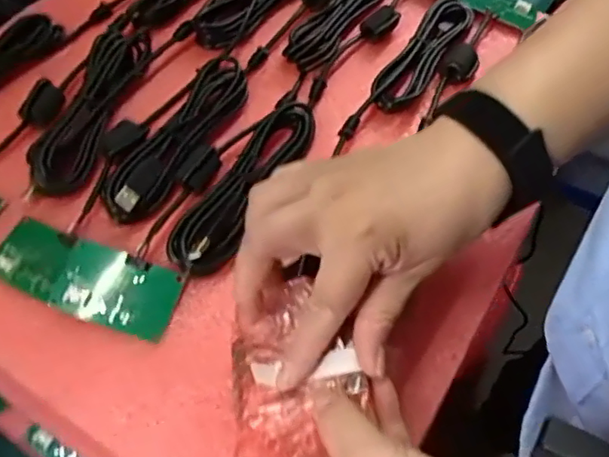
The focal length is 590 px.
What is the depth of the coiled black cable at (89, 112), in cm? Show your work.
Edges: (145, 27), (42, 195)
Real span ≈ 14.1 cm
Apparent span = √((145 − 42)² + (195 − 27)²) = 197 px
Depth = focal length × real span ÷ apparent span = 590 × 14.1 ÷ 197 = 42.2 cm
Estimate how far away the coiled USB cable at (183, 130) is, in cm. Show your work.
Edges: (243, 70), (112, 217)
Real span ≈ 13.8 cm
Apparent span = √((243 − 112)² + (217 − 70)²) = 197 px
Depth = focal length × real span ÷ apparent span = 590 × 13.8 ÷ 197 = 41.3 cm
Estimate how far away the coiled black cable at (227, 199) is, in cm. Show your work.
Edges: (312, 110), (180, 269)
Real span ≈ 13.7 cm
Apparent span = √((312 − 180)² + (269 − 110)²) = 207 px
Depth = focal length × real span ÷ apparent span = 590 × 13.7 ÷ 207 = 39.0 cm
